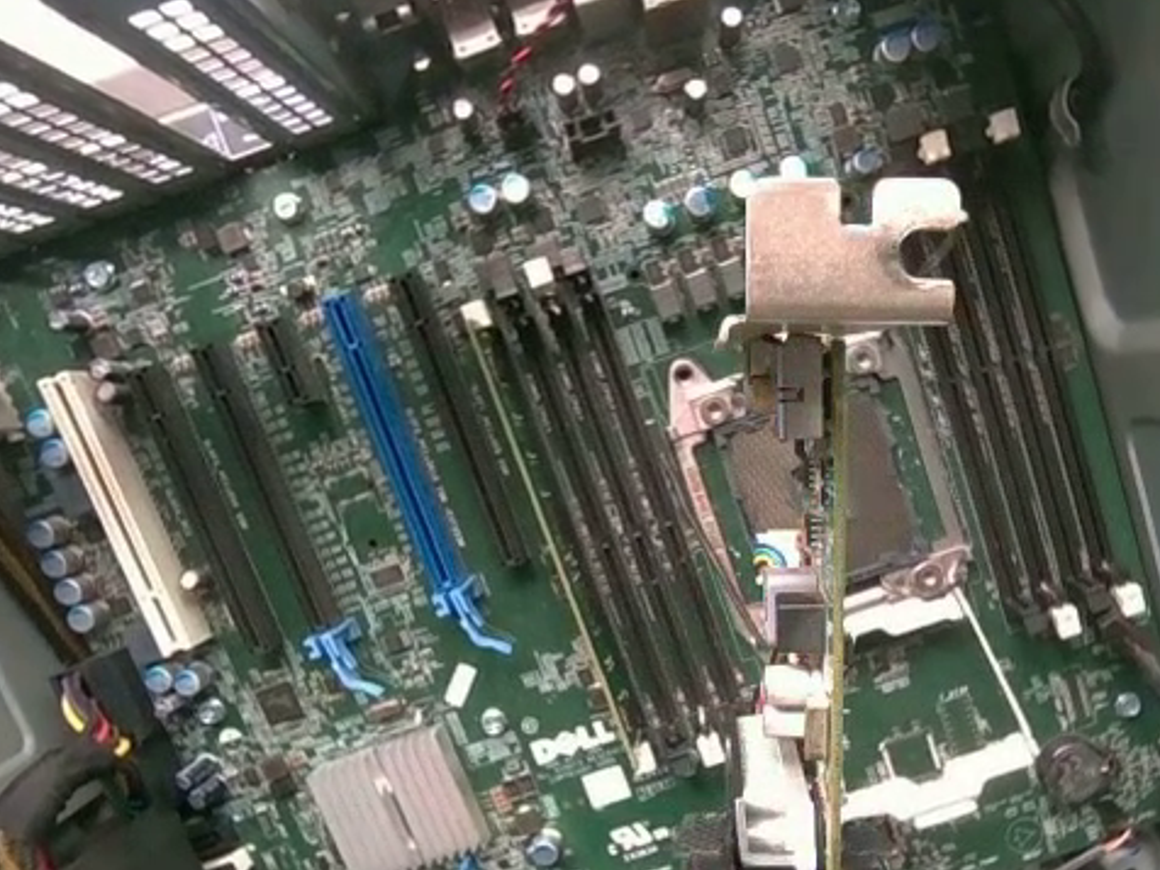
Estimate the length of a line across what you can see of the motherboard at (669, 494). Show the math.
Actual size ≈ 30.5 cm
Edge pixels: (149, 692), (1081, 339)
Size in the image = √((1081 - 149)² + (692 - 339)²) = 997 px
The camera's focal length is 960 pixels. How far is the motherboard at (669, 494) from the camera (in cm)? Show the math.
Depth = focal length × actual size / size in the image = 960 × 30.5 / 997 = 29.4 cm
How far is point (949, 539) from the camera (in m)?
0.299
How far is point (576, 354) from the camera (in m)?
0.282
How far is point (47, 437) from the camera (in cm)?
27.8
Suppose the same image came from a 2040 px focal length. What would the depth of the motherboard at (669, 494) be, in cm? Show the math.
Depth = focal length × actual size / size in the image = 2040 × 30.5 / 997 = 62.4 cm
